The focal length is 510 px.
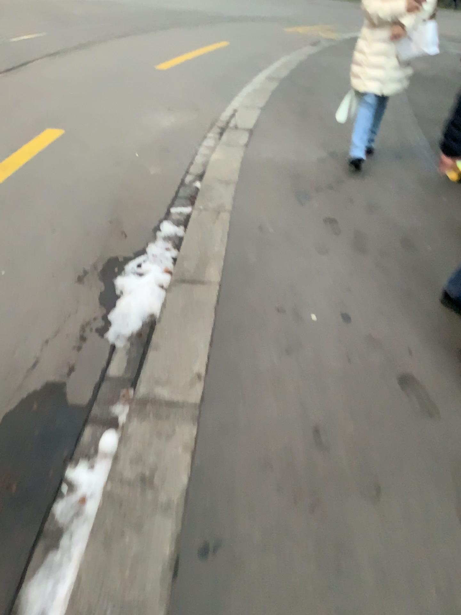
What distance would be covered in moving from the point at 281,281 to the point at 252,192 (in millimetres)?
1150

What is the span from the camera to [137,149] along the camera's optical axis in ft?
13.8

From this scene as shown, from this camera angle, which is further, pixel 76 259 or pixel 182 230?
pixel 182 230

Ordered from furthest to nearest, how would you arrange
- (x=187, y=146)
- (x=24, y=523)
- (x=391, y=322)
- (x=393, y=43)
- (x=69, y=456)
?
(x=187, y=146)
(x=393, y=43)
(x=391, y=322)
(x=69, y=456)
(x=24, y=523)

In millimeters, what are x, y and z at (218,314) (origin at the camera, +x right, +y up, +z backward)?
(-48, -60, -2209)

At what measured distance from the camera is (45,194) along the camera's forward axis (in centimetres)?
333

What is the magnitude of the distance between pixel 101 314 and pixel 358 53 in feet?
8.89

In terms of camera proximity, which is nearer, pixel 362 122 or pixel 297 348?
pixel 297 348

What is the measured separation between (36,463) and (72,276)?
3.73 feet

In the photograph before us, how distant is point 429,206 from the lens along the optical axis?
3.38m

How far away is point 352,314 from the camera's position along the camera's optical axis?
7.38 feet

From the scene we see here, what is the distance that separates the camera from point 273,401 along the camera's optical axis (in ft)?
5.86

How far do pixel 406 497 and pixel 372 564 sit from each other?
254 millimetres

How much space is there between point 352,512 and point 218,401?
0.57 meters

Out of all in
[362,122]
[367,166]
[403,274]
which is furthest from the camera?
[367,166]

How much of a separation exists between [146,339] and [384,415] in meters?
1.03

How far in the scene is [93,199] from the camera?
10.9ft

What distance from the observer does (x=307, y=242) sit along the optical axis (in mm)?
2799

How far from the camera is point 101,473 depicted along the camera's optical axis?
161 cm

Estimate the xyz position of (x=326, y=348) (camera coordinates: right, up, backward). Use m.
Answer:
(0.39, -0.19, -2.05)

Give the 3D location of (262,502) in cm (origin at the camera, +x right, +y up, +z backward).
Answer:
(9, -58, -145)

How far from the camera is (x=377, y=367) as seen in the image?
1963mm
